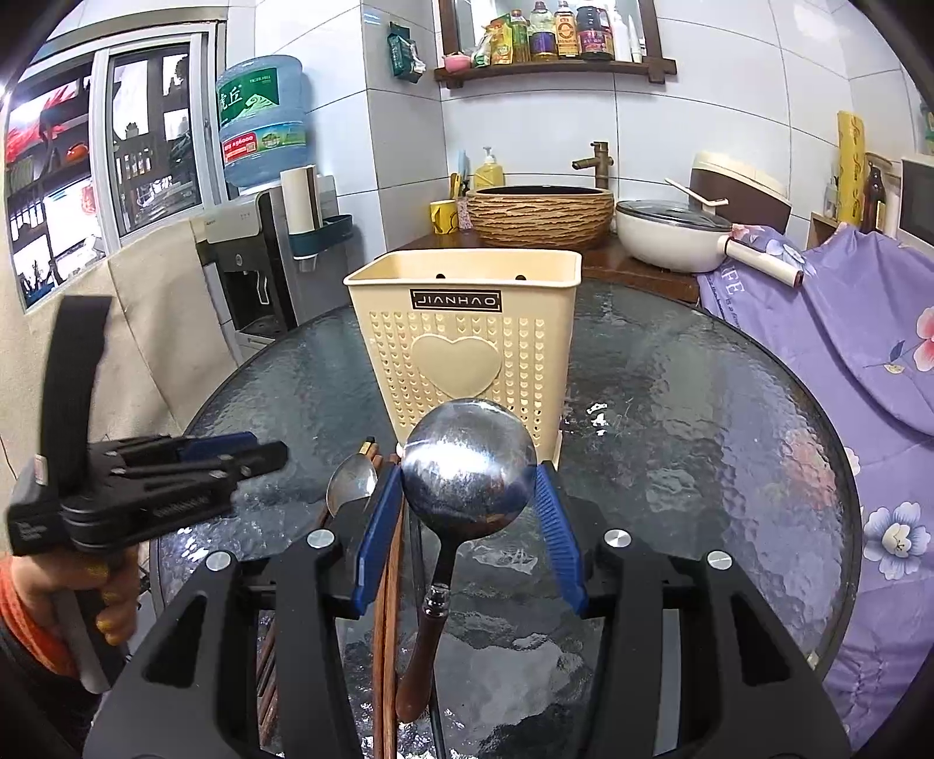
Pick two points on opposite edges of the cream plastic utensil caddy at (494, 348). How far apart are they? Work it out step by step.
Actual span ~ 13.2 cm
Endpoints: (361, 332), (568, 357)
Apparent span = sqrt((568 - 361)**2 + (357 - 332)**2) = 209 px
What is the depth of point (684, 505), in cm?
22.5
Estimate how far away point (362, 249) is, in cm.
98.1
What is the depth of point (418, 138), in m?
0.940
